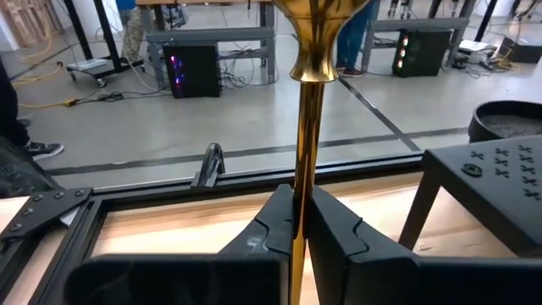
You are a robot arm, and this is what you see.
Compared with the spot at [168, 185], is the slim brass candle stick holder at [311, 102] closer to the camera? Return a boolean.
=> true
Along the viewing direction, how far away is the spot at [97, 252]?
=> around 26.5 cm
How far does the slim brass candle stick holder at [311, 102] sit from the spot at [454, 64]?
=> around 413.0 cm
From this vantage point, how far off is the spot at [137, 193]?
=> around 31.0 cm
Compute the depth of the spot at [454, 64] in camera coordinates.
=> around 337.2 cm
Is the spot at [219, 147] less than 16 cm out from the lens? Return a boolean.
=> false
